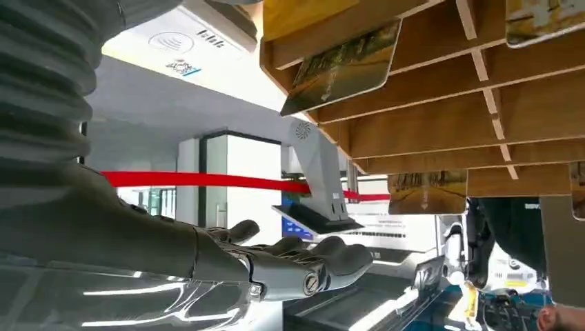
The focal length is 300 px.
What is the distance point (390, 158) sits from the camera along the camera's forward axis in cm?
24.3

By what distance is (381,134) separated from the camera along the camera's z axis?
0.735 feet

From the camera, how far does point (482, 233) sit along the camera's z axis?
6.141 feet

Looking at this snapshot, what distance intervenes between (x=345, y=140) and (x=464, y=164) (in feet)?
0.280

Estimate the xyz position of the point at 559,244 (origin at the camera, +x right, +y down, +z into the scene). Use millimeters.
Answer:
(243, 70, 270)

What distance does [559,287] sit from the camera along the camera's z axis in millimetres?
259

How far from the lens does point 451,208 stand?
0.675 ft

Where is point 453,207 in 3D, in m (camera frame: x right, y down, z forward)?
(0.111, 0.028, 0.205)

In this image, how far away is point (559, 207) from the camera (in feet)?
0.909

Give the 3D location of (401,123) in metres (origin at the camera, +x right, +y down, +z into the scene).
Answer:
(0.079, -0.032, 0.215)

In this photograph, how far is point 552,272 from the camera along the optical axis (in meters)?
0.265

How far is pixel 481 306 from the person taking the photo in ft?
6.251

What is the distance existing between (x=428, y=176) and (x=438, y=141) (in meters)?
0.038

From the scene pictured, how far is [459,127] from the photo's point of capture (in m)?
0.190
